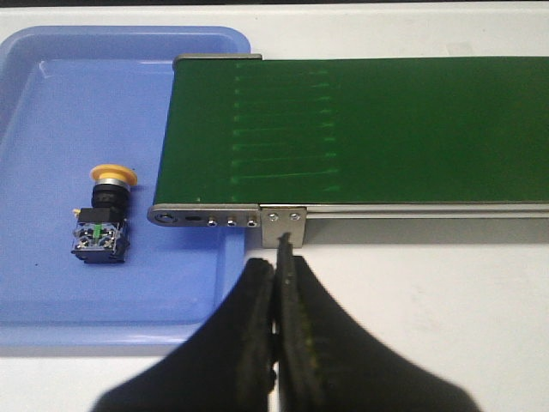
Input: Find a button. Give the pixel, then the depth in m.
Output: <104, 215>, 0.339 metres
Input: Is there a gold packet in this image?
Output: no
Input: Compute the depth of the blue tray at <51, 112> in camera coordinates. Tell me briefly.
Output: Approximately 0.436 metres.
